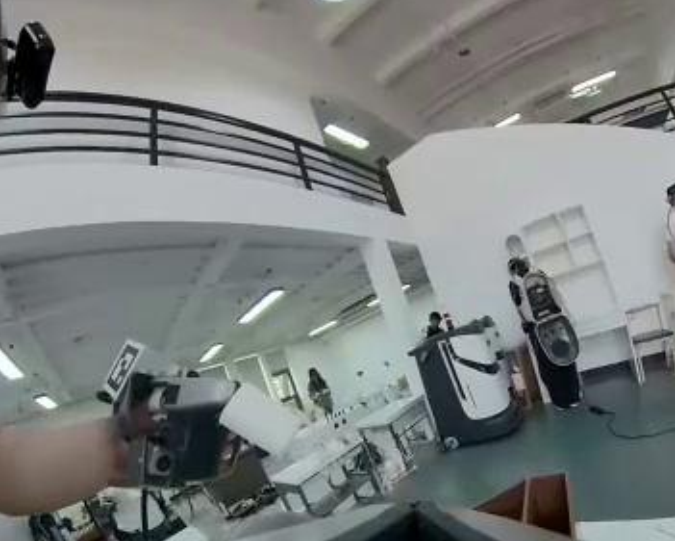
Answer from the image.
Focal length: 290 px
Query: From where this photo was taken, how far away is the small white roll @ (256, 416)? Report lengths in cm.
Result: 21.4 cm
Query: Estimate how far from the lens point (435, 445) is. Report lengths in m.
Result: 2.318 m
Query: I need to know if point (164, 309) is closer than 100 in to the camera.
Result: no
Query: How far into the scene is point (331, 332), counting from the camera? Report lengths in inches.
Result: 270.9 in
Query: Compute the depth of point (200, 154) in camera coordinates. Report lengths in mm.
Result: 2706 mm
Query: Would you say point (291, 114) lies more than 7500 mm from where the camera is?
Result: no
